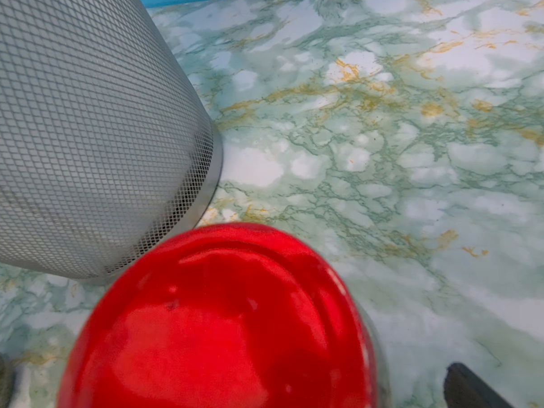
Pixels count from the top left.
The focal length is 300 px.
(1) Between the spot at (57,23) and the spot at (413,179), how much farther out is the latter? Use centimeters.
Solution: Around 6.5 centimetres.
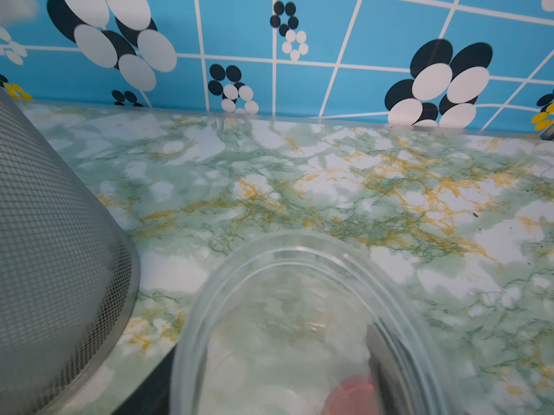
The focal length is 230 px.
(2) Between the spot at (273,18) and the spot at (258,114), how much farther out is the latter? Use centimeters.
Solution: Around 11.1 centimetres.
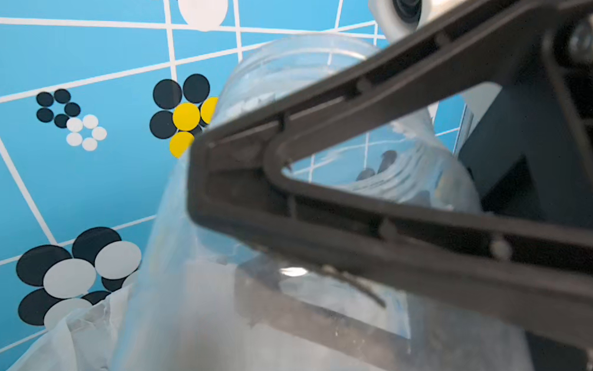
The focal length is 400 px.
(3) Between the spot at (261,114) and the spot at (329,19), how much farther out is the latter? Use centimeters.
Solution: Around 48.6 centimetres.
